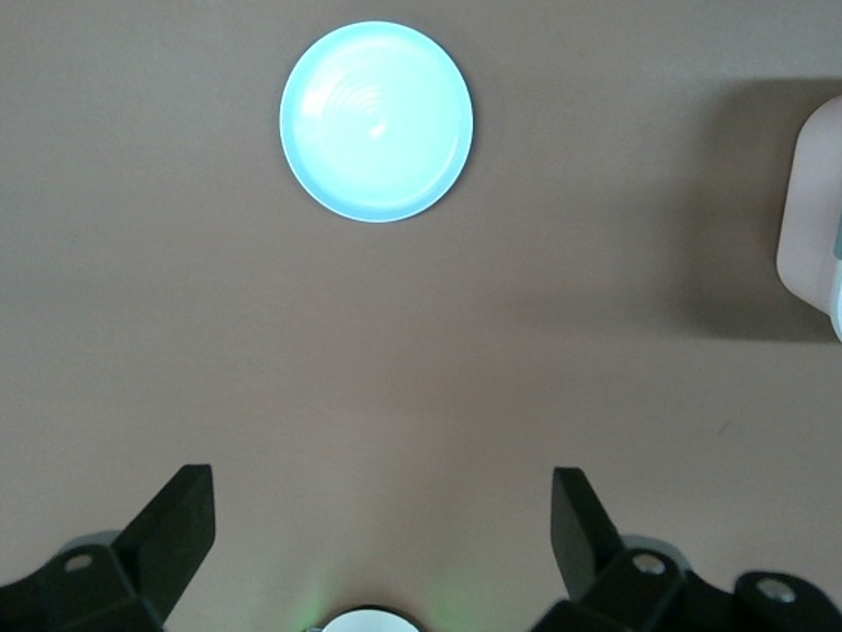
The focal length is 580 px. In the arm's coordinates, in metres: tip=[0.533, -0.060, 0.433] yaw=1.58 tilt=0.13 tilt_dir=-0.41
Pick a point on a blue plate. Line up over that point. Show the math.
Blue plate: pixel (375, 116)
Where the gripper would land: (431, 253)
Gap right in the picture ≈ -0.051 m
Gap up in the picture ≈ 0.136 m
Picture right, in the arm's axes = (cos(yaw), sin(yaw)) = (cos(1.58), sin(1.58)) = (-0.009, 1.000)
Picture up, in the arm's axes = (-sin(yaw), cos(yaw)) = (-1.000, -0.009)
Move = gap right × picture right + gap up × picture up = -0.051 × (-0.009, 1.000) + 0.136 × (-1.000, -0.009) = (-0.136, -0.052) m
New position = tip + move = (0.533, -0.060) + (-0.136, -0.052) = (0.397, -0.112) m
Length of the move = √((-0.136)² + (-0.052)²) = 0.146 m
Lined up already (within 0.02 m)? 0.146 ≥ 0.02, so no
